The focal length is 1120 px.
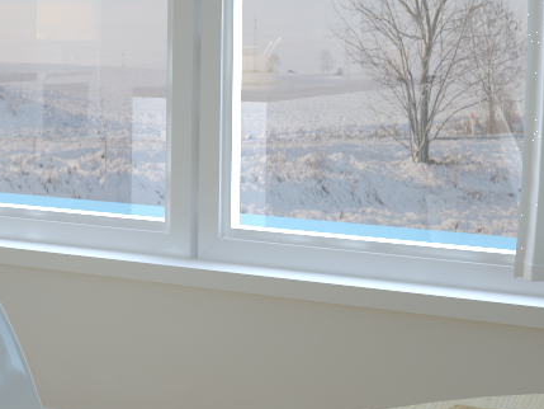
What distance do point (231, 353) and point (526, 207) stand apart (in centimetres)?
92

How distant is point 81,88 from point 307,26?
745 millimetres

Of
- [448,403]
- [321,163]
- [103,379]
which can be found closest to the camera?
[448,403]

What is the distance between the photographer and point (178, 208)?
10.4 ft

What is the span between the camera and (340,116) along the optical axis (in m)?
2.97

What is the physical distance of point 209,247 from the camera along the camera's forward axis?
3.15 meters

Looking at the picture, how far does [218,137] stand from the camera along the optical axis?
3.10 meters

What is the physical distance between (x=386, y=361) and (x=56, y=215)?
1.10 metres

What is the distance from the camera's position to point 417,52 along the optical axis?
286cm

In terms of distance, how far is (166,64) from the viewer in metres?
3.17

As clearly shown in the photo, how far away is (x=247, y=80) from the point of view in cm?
307

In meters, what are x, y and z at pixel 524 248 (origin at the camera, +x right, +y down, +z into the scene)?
(0.59, 0.10, 2.67)

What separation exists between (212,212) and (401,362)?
657 millimetres

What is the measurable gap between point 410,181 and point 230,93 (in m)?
0.56

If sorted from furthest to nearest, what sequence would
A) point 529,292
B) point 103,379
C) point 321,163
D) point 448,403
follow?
1. point 103,379
2. point 321,163
3. point 529,292
4. point 448,403

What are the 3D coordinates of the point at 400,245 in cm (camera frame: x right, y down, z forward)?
(33, 10, 293)

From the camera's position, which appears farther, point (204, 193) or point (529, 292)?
point (204, 193)

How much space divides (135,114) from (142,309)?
1.79 ft

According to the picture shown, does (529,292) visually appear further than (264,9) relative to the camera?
No

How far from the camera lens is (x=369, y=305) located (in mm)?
2854

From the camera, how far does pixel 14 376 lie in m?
1.56

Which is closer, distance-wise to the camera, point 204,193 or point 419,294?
point 419,294

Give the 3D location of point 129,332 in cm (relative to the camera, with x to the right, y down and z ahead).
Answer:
(-40, 35, 322)
